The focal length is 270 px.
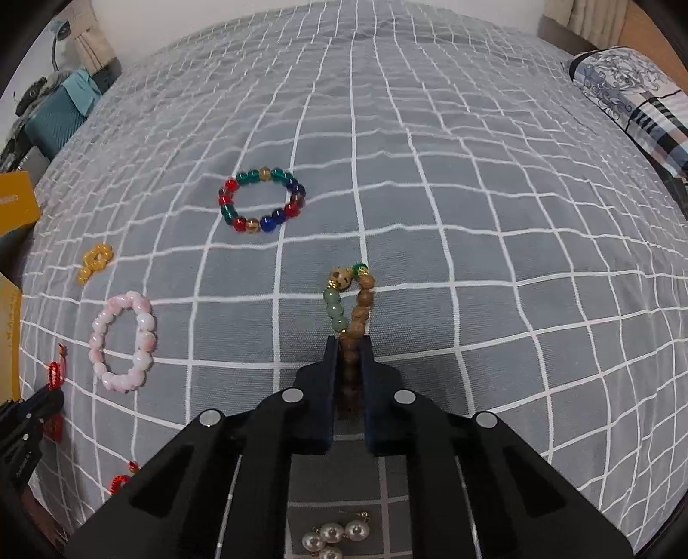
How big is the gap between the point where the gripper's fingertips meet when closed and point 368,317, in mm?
19

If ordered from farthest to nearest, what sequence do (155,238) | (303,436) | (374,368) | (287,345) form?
(155,238) → (287,345) → (374,368) → (303,436)

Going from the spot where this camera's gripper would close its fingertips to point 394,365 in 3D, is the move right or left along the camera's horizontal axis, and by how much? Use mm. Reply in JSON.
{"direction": "right", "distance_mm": 19}

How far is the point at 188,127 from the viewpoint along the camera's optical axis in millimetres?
255

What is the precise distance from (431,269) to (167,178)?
9.62 inches

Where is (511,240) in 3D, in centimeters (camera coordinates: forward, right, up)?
(15.3, 10.7, 2.7)

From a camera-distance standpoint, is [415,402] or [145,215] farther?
[145,215]

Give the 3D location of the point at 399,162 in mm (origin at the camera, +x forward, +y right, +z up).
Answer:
(183, 36, 88)

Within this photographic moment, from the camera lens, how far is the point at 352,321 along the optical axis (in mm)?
125

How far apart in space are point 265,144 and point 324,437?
22.8cm

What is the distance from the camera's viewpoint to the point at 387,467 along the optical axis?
0.100 meters

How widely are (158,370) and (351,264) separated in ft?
0.429

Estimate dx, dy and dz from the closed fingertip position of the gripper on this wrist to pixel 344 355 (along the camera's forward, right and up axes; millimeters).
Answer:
(-15, -4, 3)

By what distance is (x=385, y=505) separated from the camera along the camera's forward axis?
3.58 inches

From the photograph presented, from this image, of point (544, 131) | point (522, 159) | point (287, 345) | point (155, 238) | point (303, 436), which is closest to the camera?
point (303, 436)

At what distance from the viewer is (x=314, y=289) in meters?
0.140

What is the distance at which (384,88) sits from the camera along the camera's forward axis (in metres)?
0.276

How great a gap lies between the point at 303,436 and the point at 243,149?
230 millimetres

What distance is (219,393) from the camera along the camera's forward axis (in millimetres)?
115

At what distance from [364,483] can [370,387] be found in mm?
60

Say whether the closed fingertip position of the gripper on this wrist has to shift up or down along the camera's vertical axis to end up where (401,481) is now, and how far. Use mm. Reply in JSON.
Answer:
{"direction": "down", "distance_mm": 58}

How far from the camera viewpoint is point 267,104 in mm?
257

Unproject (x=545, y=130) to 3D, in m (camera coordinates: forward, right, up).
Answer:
(0.230, 0.249, 0.193)

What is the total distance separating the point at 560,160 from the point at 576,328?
19.6 cm

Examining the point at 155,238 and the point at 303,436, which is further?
the point at 155,238

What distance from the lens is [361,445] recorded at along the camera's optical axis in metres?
0.106

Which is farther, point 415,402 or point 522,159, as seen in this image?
point 522,159
